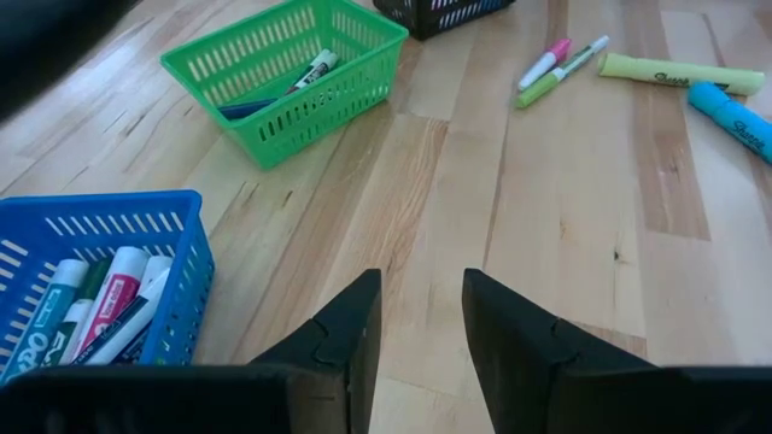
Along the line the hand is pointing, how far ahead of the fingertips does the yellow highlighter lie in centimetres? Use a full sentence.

Along the gripper's pointing direction, the yellow highlighter lies ahead of the fingertips by 22.9cm.

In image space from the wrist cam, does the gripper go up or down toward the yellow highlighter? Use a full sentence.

In the wrist camera frame, the gripper points at the yellow highlighter by going up.

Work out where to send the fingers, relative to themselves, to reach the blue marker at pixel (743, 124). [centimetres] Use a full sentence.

To bring the fingertips to the blue marker at pixel (743, 124), the gripper must move 24.4cm right, 2.6cm up and 18.9cm forward.

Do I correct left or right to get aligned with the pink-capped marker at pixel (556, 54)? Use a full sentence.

With the gripper as reference, the pink-capped marker at pixel (556, 54) sits to the right.

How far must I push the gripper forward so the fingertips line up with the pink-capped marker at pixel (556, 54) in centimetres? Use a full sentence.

The forward distance from the fingertips along the gripper's axis to the pink-capped marker at pixel (556, 54) is 27.3cm.

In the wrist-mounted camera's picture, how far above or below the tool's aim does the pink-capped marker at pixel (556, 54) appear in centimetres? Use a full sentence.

In the tool frame, the up-or-down offset from the tool line to the pink-capped marker at pixel (556, 54) is 7.6cm up.

